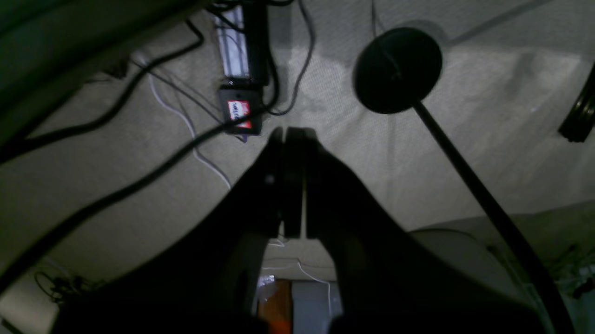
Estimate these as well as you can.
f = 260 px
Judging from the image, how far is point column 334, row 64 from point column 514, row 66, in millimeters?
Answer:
349 millimetres
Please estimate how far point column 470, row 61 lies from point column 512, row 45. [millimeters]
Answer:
72 millimetres
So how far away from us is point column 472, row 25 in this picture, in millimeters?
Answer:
442 millimetres
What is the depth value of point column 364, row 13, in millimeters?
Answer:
428 millimetres
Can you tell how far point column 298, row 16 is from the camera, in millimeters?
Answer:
428 millimetres
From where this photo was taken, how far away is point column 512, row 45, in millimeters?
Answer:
462 millimetres
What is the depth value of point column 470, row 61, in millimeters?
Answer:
481 millimetres
